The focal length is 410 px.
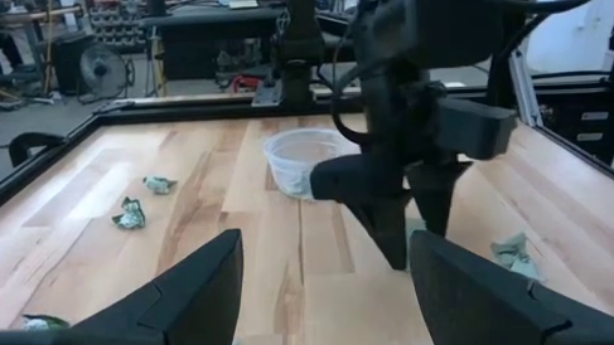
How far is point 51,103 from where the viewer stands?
356.1 cm

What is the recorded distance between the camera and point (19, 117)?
3276mm

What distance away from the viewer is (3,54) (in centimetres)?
353.9

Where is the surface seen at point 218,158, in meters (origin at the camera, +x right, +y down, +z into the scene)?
(-0.126, -0.021, 0.576)

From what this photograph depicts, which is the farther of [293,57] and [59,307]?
[293,57]

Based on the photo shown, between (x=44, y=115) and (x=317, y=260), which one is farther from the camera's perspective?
(x=44, y=115)

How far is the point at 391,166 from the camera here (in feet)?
0.995

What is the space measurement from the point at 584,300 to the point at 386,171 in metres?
0.190

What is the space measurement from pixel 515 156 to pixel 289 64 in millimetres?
385

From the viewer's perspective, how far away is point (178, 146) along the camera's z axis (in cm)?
61.8

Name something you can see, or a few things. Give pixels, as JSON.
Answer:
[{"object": "clear round bowl", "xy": [304, 160]}]

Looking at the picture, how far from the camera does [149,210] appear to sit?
45.1 centimetres

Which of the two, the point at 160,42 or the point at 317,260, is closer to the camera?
the point at 317,260

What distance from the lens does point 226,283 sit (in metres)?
0.085

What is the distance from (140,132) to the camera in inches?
26.73

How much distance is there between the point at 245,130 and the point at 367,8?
15.91 inches

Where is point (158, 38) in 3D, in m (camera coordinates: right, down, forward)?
(-0.392, -0.353, 1.058)

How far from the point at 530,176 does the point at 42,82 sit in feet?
13.258
